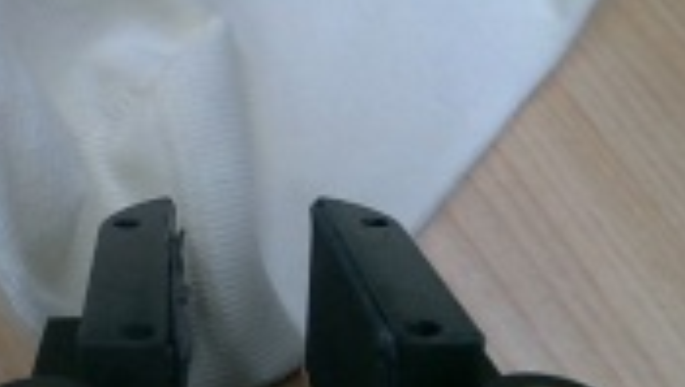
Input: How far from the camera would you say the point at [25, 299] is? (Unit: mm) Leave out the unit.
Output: 97
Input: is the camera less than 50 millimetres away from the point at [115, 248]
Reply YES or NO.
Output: NO
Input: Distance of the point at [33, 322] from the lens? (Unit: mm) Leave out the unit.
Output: 97
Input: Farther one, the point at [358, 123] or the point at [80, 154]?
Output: point at [358, 123]
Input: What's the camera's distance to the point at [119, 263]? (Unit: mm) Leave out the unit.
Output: 79
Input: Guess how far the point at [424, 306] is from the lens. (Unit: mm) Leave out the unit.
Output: 76
